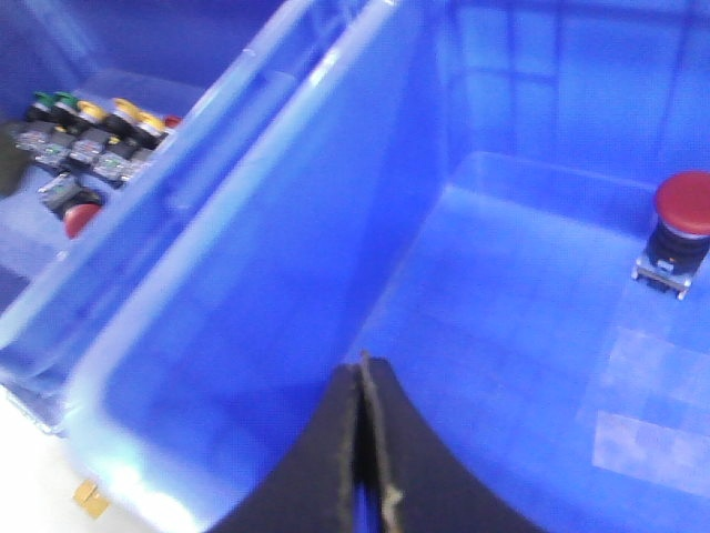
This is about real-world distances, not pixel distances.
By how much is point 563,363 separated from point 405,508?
287 millimetres

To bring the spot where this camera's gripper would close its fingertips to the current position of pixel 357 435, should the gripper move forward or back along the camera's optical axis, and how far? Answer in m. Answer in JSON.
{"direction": "back", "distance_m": 0.029}

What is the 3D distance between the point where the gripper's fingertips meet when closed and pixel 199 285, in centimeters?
12.9

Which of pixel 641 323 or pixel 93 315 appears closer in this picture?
pixel 93 315

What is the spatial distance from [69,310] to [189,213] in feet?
0.231

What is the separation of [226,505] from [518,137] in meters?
0.324

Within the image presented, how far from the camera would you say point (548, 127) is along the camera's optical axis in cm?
37.6

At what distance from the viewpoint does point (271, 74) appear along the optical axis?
307mm

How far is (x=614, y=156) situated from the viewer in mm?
367

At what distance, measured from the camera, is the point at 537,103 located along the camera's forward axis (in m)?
0.365

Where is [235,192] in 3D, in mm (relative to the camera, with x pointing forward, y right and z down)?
(238, -50, -27)

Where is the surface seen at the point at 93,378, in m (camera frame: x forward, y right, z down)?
(0.198, -0.093, 0.045)

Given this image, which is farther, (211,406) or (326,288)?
(326,288)

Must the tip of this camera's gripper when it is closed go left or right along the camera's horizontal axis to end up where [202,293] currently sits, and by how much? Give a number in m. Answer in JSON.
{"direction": "left", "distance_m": 0.065}

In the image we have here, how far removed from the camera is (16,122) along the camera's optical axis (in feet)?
1.921

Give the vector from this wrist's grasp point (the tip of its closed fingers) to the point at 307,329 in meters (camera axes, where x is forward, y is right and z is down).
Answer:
(0.192, -0.028, 0.011)

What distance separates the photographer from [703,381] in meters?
0.300

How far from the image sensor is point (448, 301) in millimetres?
365

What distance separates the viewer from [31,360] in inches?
9.66

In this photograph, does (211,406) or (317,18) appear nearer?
(211,406)

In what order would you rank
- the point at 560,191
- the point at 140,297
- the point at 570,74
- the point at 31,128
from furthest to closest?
the point at 31,128, the point at 560,191, the point at 570,74, the point at 140,297

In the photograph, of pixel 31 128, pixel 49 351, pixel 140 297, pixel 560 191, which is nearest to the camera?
pixel 140 297

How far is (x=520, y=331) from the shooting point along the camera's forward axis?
342 mm

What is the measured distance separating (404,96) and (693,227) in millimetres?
169

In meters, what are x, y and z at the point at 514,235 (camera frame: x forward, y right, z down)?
(0.381, 0.113, -0.012)

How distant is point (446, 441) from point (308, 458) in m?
0.256

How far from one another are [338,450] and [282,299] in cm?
20.2
